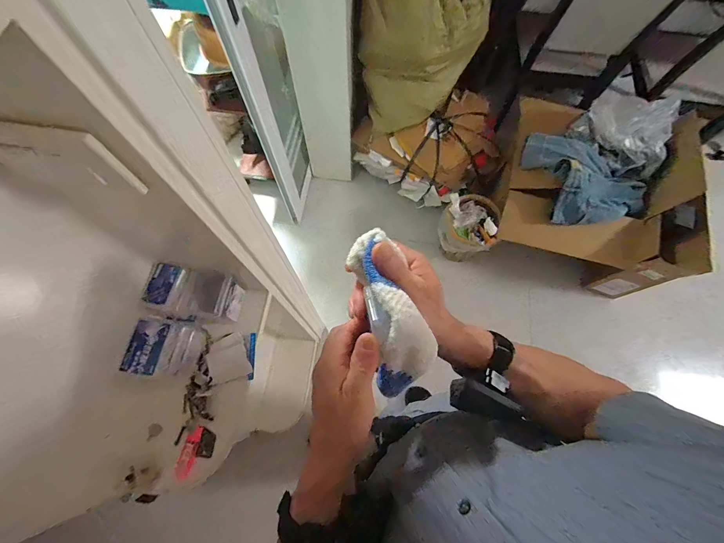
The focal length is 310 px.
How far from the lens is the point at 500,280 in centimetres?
166.9

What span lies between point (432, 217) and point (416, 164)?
288mm

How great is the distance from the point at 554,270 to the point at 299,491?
158.8cm

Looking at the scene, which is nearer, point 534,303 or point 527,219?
point 527,219

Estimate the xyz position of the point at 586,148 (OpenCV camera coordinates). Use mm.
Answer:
(877, -479, 1220)

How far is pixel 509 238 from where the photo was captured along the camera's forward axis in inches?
57.42

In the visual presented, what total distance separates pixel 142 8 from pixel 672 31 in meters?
2.088

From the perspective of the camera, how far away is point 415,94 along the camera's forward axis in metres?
1.370

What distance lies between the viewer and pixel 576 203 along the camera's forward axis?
1259 millimetres

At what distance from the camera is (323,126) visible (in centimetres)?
164.1

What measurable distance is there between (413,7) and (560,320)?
160.3cm

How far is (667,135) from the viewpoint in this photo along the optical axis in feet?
4.056

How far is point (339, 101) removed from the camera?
154.0 cm

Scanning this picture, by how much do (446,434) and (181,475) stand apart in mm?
451

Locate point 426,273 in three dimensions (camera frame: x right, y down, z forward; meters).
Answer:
(0.065, 0.002, 0.318)

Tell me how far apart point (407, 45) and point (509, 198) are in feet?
2.444

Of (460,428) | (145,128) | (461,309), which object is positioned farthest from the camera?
(461,309)

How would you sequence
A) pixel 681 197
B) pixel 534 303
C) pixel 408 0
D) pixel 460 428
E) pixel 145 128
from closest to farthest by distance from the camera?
pixel 145 128
pixel 460 428
pixel 408 0
pixel 681 197
pixel 534 303

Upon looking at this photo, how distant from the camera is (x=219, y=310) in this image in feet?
1.774

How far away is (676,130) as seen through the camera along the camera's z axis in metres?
1.225

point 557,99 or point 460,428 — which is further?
point 557,99

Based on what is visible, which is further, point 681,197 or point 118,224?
point 681,197

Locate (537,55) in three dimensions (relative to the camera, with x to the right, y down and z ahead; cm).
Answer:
(86.6, -106.6, 154.1)
